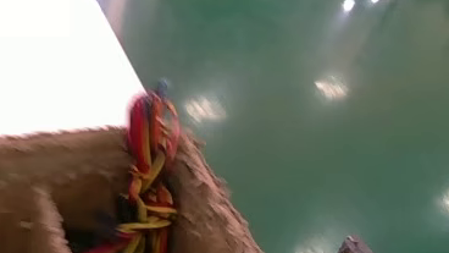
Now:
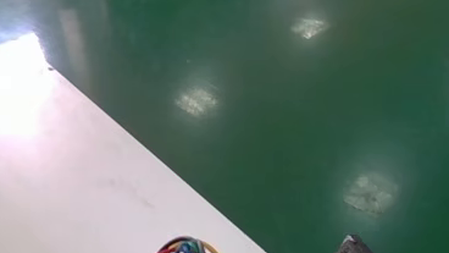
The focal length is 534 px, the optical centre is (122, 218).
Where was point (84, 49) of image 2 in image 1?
[125, 13]
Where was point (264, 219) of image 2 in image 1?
hidden
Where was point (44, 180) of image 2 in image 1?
[62, 89]
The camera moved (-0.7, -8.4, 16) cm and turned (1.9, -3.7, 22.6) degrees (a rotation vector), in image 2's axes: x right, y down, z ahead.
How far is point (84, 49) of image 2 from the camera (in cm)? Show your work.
In image 1: (125, 13)
Lens distortion: small
Corrected for the turn = (125, 13) rotated by (-1.9, 3.7, -22.6) degrees = (84, 41)
Disparity in y = 41 - 49 = -8 px, too small to triangulate
Estimated depth ≈ 220.4 cm
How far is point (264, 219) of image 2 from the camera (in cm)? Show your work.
In image 1: hidden, so can't triangulate
Estimated depth ≈ 146.9 cm
